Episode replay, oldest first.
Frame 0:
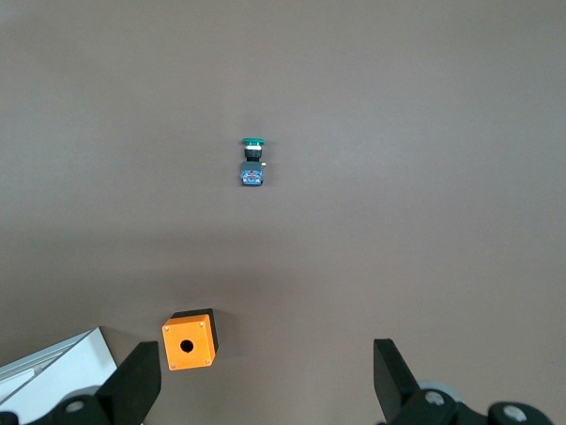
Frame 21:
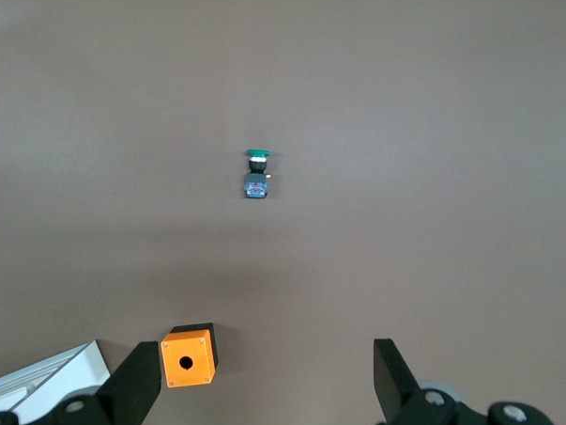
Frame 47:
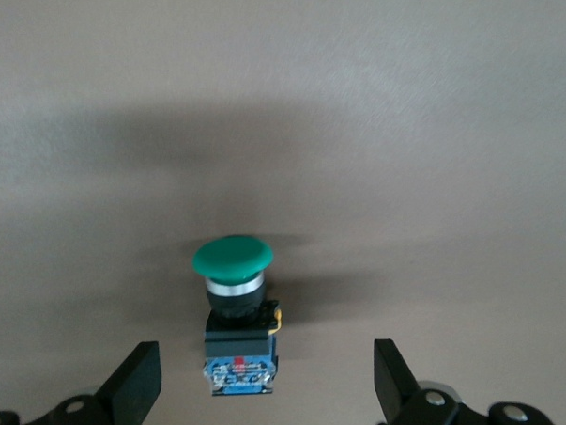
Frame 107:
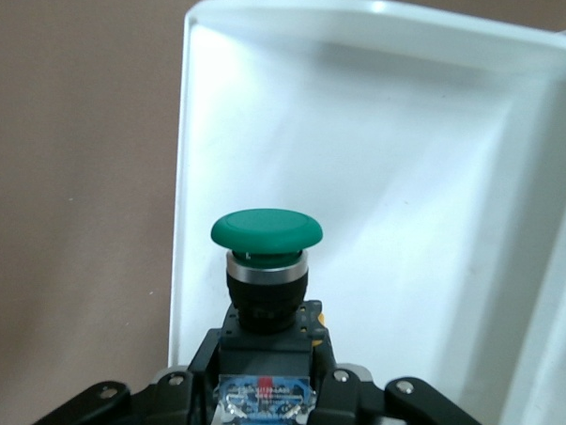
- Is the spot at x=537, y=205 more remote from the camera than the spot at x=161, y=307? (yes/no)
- No
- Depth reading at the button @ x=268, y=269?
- 116 millimetres
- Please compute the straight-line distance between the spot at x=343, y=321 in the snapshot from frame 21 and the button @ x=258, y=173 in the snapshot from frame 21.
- 296 millimetres
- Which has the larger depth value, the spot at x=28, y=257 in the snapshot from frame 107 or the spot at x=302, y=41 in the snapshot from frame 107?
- The spot at x=28, y=257 in the snapshot from frame 107
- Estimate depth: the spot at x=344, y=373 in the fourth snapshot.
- 116 millimetres
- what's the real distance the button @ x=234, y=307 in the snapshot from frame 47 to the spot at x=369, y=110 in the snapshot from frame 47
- 115 millimetres
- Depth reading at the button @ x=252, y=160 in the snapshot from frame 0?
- 612 millimetres
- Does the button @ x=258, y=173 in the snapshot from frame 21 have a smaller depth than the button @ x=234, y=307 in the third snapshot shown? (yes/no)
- No
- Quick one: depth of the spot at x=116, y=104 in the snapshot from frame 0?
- 630 millimetres
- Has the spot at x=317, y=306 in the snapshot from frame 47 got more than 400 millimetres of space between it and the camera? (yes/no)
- No
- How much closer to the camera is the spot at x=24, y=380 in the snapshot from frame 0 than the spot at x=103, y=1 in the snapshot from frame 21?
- 87 millimetres
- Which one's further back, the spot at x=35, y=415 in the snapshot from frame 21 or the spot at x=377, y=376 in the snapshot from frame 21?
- The spot at x=35, y=415 in the snapshot from frame 21
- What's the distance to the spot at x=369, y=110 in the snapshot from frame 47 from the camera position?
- 175 millimetres
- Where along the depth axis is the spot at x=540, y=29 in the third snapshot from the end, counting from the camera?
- 578 millimetres
